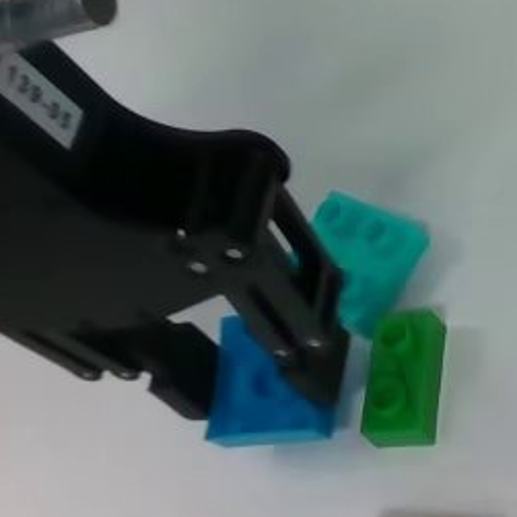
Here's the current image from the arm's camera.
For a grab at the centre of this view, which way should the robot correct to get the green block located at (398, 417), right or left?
Right.
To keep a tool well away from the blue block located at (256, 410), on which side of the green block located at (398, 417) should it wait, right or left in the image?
Right.
